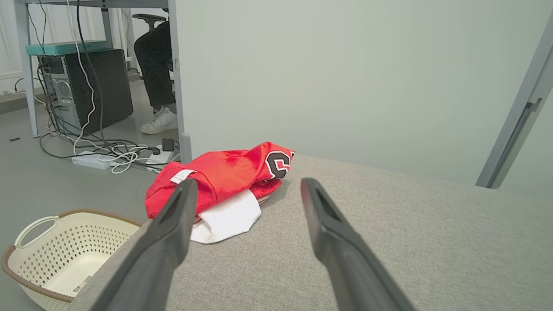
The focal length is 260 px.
Of pixel (197, 269) and the garment at (226, 174), nearest the camera position is pixel (197, 269).
Of pixel (55, 175) and pixel (541, 216), nearest the camera position is pixel (541, 216).
Of pixel (197, 28) and pixel (305, 253), nearest the camera position is pixel (305, 253).
Relative to the camera, pixel (541, 111) sits at a depth of 67.9 centimetres.
The direct distance between pixel (197, 28) and the garment at (226, 174) works out to 66.0 centimetres.
The estimated depth of pixel (457, 101) from the camera is 71.8 centimetres.
Taking depth into account, pixel (55, 175) and pixel (541, 216) are 156.2 centimetres apart.
